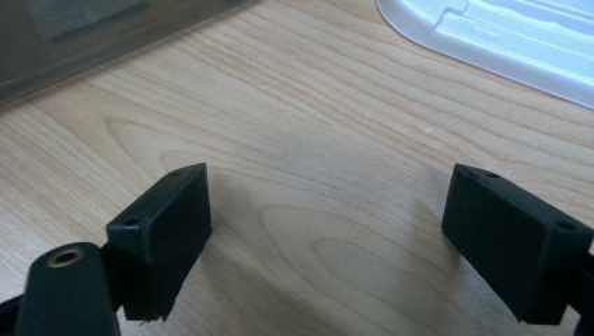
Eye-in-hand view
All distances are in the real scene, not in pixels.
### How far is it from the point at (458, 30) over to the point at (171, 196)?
137 mm

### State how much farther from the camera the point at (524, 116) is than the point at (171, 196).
55 mm

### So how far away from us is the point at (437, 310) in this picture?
89 mm

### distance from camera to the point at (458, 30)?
133 mm

